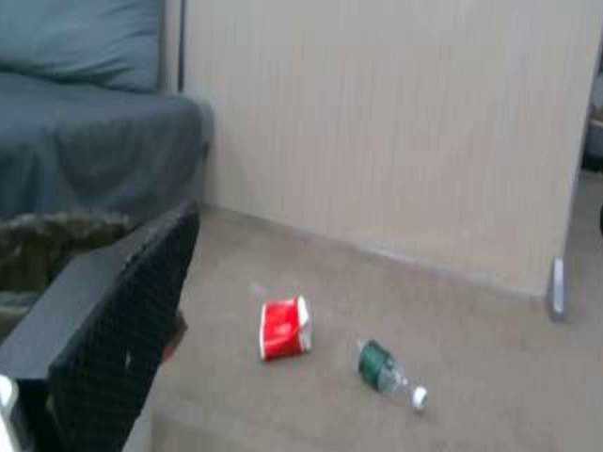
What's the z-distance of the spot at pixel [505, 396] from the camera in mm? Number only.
932
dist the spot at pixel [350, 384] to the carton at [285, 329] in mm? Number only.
160
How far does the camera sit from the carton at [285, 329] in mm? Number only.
976
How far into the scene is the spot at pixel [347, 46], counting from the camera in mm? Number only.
1446
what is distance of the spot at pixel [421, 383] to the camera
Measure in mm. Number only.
949
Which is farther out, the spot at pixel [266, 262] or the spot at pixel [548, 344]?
spot at pixel [266, 262]
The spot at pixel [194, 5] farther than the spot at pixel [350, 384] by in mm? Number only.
669
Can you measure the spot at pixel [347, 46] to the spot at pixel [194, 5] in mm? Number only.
545
